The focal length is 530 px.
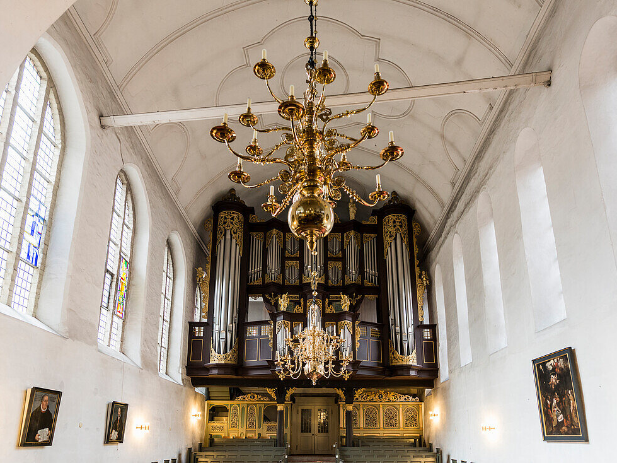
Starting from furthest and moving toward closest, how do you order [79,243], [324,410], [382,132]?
[324,410]
[382,132]
[79,243]

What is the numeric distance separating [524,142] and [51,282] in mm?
8676

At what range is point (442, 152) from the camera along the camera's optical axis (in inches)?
553

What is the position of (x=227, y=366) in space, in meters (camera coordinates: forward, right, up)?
(15.34, -2.32, -3.88)

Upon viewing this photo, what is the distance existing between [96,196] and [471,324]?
8.90 metres

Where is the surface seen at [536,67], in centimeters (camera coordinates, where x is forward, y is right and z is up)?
(905, 391, 282)

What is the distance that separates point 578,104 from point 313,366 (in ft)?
26.4

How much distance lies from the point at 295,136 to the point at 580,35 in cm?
468

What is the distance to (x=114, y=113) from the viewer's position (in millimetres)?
10946

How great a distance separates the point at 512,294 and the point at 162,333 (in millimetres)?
9608

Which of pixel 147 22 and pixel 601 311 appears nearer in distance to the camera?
pixel 601 311

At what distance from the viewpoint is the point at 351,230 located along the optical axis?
18091mm

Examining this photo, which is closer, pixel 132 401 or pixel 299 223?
pixel 299 223

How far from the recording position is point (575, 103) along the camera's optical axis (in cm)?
760

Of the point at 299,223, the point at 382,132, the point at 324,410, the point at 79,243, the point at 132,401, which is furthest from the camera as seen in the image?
the point at 324,410

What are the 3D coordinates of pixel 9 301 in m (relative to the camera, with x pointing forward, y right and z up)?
(7.97, -4.45, -1.05)

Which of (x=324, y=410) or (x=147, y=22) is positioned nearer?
(x=147, y=22)

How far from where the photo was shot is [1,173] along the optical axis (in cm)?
780

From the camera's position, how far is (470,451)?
41.6 feet

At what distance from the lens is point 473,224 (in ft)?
41.7

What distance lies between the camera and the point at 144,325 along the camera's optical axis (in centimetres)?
1273

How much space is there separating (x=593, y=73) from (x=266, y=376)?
11753 millimetres

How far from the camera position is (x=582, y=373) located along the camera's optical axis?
23.9 ft
